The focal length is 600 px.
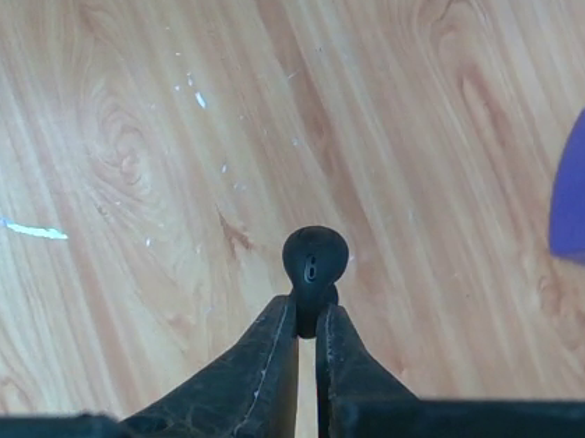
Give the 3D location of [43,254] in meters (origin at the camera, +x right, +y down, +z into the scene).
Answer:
(-0.123, 0.018, 0.305)

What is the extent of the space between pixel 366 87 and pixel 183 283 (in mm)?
146

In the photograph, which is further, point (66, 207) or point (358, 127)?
point (358, 127)

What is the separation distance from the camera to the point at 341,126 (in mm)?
330

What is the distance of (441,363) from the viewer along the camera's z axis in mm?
323

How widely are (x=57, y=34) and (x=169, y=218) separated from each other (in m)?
0.109

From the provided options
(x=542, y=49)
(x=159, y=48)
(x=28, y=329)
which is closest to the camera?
(x=28, y=329)

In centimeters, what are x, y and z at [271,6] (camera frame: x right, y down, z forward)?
(-1.1, -11.5, 33.2)

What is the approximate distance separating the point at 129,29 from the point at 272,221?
0.124 m

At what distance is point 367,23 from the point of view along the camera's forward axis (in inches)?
13.28

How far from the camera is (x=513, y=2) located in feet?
1.147

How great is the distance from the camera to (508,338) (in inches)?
12.96

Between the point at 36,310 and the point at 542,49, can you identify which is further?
the point at 542,49

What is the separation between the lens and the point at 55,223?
0.307 m

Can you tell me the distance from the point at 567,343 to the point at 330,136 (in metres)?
0.181

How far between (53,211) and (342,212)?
14.7 cm

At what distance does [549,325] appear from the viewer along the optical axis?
0.333 metres

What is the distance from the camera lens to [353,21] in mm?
337

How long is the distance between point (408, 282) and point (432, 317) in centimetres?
2.4

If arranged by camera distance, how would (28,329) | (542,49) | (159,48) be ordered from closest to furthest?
(28,329) → (159,48) → (542,49)

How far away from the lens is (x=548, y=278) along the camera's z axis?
13.20 inches

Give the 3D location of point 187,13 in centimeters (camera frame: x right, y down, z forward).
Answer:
(-5.5, -10.9, 32.6)

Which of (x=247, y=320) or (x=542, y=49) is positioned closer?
(x=247, y=320)
